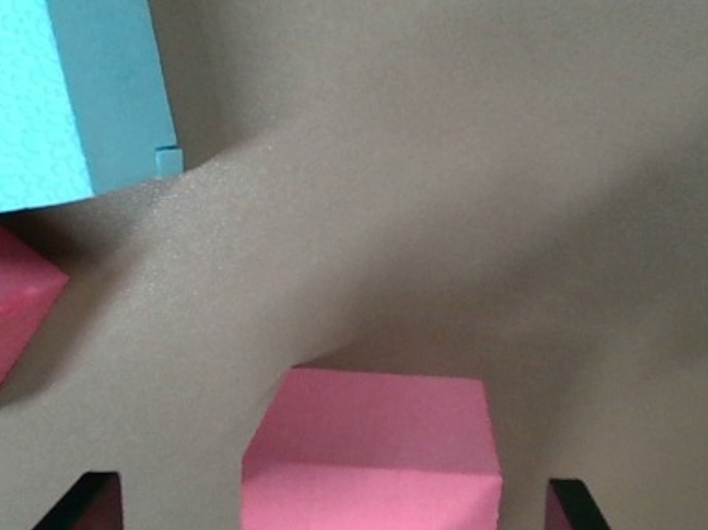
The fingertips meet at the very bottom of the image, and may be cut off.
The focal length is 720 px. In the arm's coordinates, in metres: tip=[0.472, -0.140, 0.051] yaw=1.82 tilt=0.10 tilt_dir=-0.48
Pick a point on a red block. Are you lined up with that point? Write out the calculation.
Red block: at (371, 525)
Spot straight below the gripper: (335, 514)
Offset right in the image ≈ 0.008 m
Offset up in the image ≈ -0.003 m
Image right, in the arm's axes = (cos(yaw), sin(yaw)) = (cos(1.82), sin(1.82)) = (-0.247, 0.969)
Image up, in the arm's axes = (-sin(yaw), cos(yaw)) = (-0.969, -0.247)
Move = offset right × image right + offset up × image up = 0.008 × (-0.247, 0.969) + (-0.003) × (-0.969, -0.247) = (0.001, 0.008) m
Goal = tip + move = (0.472, -0.140) + (0.001, 0.008) = (0.473, -0.132) m
Length of the move = √(0.001² + 0.008²) = 0.008 m
Lined up (within 0.02 m)? 0.008 < 0.02, so yes
